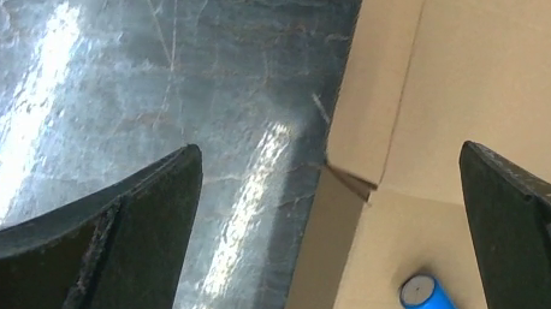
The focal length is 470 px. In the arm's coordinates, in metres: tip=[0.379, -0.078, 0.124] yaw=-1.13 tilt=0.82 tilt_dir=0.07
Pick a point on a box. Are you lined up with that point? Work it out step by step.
Box: at (535, 23)
Where the gripper would land if lowered vertically: (256, 108)
Error right in the image ≈ 0.137 m
Error up in the image ≈ 0.044 m
Image right, in the arm's axes = (cos(yaw), sin(yaw)) = (cos(-1.13), sin(-1.13)) = (0.427, -0.904)
Image up, in the arm's axes = (-sin(yaw), cos(yaw)) = (0.904, 0.427)
Move = error right × image right + error up × image up = 0.137 × (0.427, -0.904) + 0.044 × (0.904, 0.427) = (0.098, -0.105) m
Goal = tip + move = (0.379, -0.078) + (0.098, -0.105) = (0.477, -0.183) m
Length of the move = √(0.098² + (-0.105)²) = 0.144 m
Lined up (within 0.02 m)? 0.144 ≥ 0.02, so no
